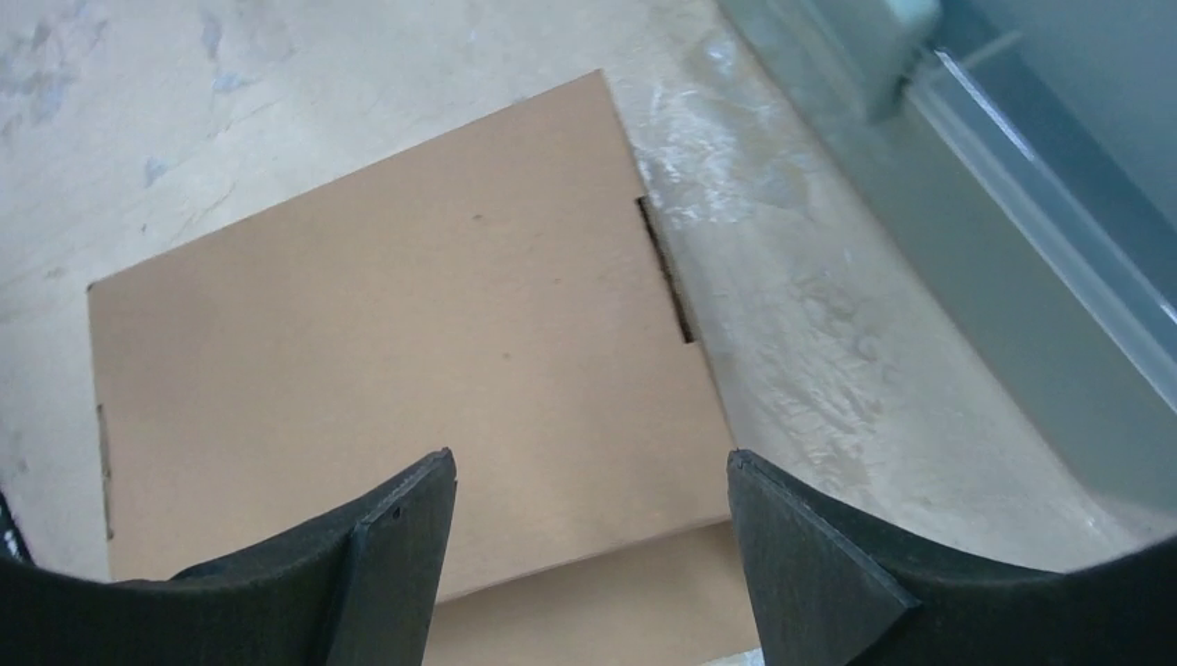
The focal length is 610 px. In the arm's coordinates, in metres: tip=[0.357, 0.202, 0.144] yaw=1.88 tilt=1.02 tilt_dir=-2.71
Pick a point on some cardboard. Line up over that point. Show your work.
Cardboard: at (426, 311)
Going straight down, the gripper lands at: (632, 451)
Gap right in the image ≈ -0.081 m
Gap up in the image ≈ 0.055 m
Image right, in the arm's axes = (cos(yaw), sin(yaw)) = (cos(1.88), sin(1.88)) = (-0.304, 0.953)
Image up, in the arm's axes = (-sin(yaw), cos(yaw)) = (-0.953, -0.304)
Move = gap right × image right + gap up × image up = -0.081 × (-0.304, 0.953) + 0.055 × (-0.953, -0.304) = (-0.028, -0.094) m
Target = tip + move = (0.357, 0.202) + (-0.028, -0.094) = (0.329, 0.108) m
Distance to move = √((-0.028)² + (-0.094)²) = 0.098 m
Lined up already (within 0.02 m)? 0.098 ≥ 0.02, so no
